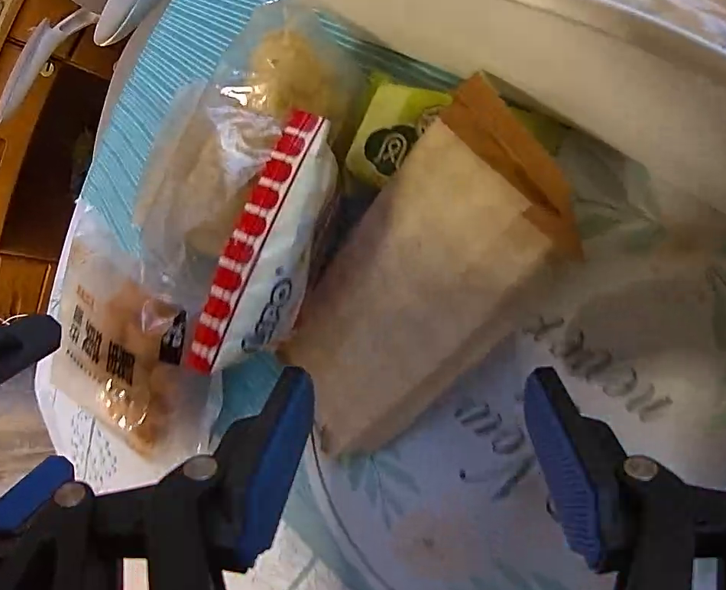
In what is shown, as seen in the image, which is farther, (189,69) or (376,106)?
(189,69)

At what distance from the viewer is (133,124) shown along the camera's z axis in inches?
11.82

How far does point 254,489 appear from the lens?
83mm

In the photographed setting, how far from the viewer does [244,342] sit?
0.375 ft

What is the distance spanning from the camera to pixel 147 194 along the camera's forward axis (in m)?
0.215

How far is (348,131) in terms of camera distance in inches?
6.44

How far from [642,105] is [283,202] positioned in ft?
0.274

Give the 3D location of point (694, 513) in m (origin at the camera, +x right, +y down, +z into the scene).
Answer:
(0.059, 0.042, 0.063)

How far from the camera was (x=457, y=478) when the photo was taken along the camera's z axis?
0.503ft

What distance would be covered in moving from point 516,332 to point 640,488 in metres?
0.081

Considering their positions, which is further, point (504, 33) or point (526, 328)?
point (526, 328)

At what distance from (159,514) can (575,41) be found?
0.110 meters

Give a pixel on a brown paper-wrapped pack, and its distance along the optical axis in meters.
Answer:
(440, 264), 0.123 meters

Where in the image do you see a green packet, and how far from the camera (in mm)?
(394, 127), 154 mm

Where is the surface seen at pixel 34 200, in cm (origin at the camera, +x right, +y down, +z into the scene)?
(-101.0, -25.4, 114.3)

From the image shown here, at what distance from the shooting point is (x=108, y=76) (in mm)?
869

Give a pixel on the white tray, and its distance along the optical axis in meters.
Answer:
(646, 66), 0.057 meters

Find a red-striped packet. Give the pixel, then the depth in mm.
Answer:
(264, 249), 111 mm

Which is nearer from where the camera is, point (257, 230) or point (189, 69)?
point (257, 230)

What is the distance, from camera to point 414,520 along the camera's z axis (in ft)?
0.530

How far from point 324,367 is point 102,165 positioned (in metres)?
0.285
